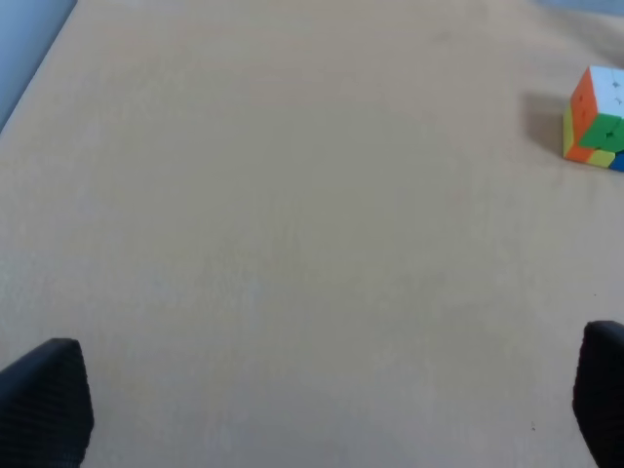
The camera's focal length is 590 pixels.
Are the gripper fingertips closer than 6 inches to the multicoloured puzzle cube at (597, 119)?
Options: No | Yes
No

